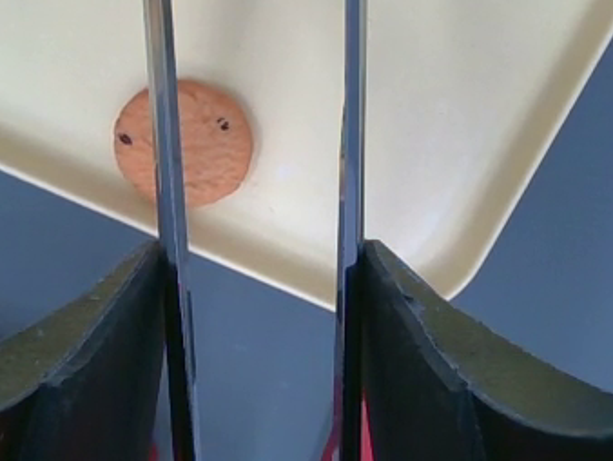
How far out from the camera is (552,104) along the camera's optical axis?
226mm

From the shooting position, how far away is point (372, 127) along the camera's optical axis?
0.755 feet

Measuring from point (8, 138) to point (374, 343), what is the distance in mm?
152

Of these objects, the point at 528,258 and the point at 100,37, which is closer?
the point at 100,37

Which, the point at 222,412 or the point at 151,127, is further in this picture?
the point at 222,412

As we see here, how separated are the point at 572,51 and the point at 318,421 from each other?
0.514 feet

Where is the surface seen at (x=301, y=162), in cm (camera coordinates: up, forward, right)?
(2.3, 23.2, -0.2)

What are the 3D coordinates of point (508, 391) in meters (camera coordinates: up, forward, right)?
(-0.017, 0.078, 0.021)

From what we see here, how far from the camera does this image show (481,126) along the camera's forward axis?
23.3 cm

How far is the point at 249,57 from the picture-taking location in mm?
219

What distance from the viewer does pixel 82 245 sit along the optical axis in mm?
238

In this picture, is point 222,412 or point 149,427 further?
point 222,412

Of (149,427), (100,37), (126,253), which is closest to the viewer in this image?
(149,427)

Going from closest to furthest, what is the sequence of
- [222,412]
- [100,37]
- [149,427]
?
[149,427]
[100,37]
[222,412]

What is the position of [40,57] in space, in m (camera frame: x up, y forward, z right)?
(0.054, 0.214, -0.083)

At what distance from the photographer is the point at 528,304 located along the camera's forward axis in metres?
0.26

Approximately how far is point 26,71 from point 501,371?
182mm

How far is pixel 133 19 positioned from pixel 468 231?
0.425 ft

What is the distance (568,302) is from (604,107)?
70 mm

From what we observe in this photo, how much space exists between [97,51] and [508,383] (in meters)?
0.17

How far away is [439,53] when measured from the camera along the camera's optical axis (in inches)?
8.78

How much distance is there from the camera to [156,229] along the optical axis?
0.758 ft

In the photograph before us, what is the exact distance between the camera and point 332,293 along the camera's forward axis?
24.2 centimetres
